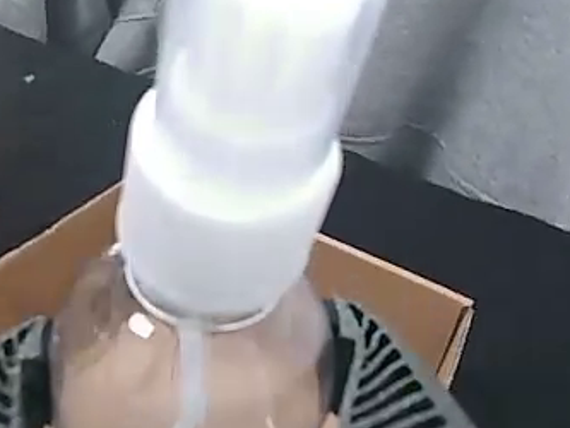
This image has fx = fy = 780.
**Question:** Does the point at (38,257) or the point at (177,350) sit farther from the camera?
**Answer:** the point at (38,257)

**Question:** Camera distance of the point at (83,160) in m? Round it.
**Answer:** 0.46 metres

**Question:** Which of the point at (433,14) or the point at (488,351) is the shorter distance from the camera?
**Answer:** the point at (488,351)

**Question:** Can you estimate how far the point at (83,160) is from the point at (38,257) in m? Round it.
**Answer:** 0.15 metres

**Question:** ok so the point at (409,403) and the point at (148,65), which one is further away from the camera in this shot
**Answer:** the point at (148,65)

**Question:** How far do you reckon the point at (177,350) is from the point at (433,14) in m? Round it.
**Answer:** 0.51 metres

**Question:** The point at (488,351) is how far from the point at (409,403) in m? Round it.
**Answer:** 0.28 metres

